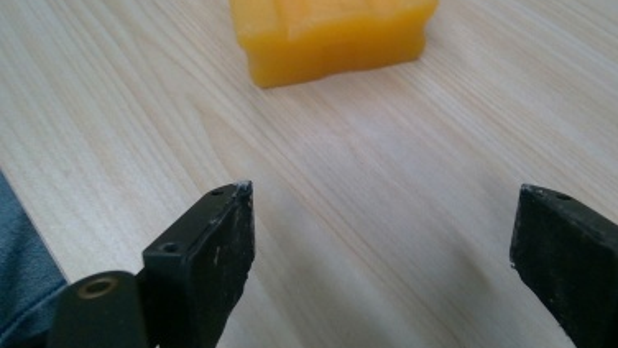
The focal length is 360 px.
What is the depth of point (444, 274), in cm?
11.6
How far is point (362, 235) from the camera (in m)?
0.121
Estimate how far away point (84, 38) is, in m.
0.155
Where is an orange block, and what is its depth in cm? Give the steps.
Location: (332, 23)
Edge pixels: (235, 33), (424, 33)
Span in pixels = 424 - 235 = 189 px
True span: about 6.7 cm
Distance from the camera = focal length * true span / span in pixels = 360 * 6.7 / 189 = 12.8 cm
